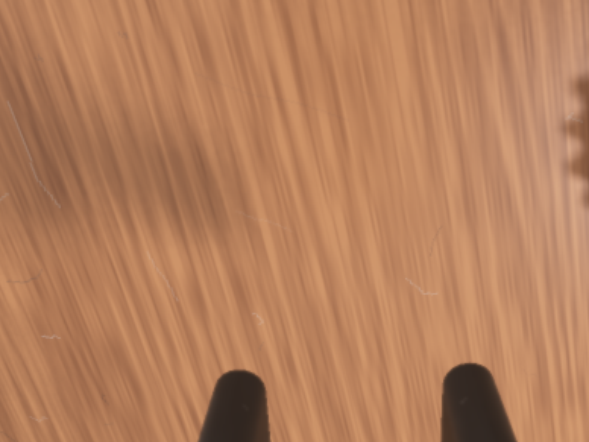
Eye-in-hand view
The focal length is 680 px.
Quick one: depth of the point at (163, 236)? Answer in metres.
I'd say 0.167 m.
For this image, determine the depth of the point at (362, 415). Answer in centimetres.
Its depth is about 18.0 cm.
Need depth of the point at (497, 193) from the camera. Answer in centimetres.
The camera is 15.6 cm from the point at (497, 193).
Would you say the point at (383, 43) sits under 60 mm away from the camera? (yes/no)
No.
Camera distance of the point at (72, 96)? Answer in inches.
The point at (72, 96) sits about 6.2 in away.
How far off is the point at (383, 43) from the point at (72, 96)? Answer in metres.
~0.070 m
